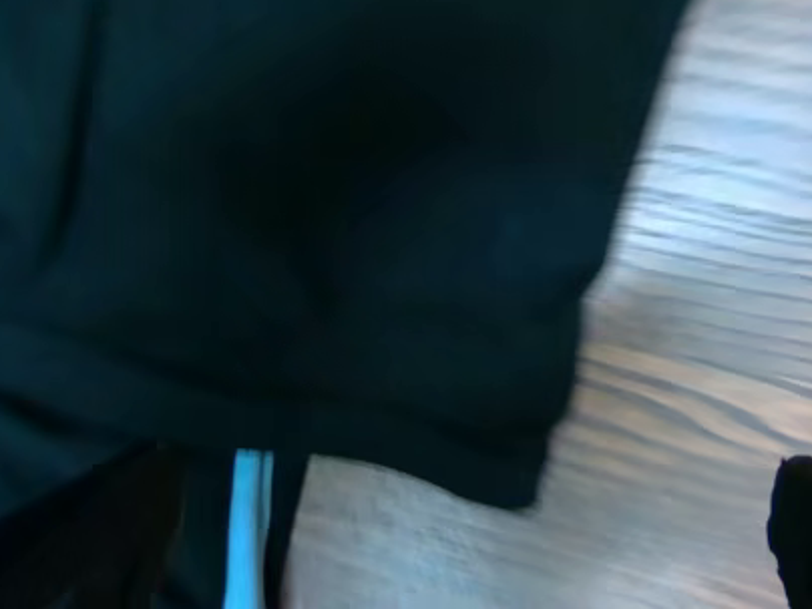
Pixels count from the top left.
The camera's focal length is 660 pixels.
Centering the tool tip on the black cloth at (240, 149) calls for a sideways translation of 0.06 m left.
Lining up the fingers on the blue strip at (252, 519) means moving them 0.06 m left and 0.06 m down.
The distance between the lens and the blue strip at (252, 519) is 0.17 m.
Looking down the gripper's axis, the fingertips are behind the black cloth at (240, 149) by 0.09 m.
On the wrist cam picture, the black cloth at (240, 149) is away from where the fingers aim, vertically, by 0.02 m up.
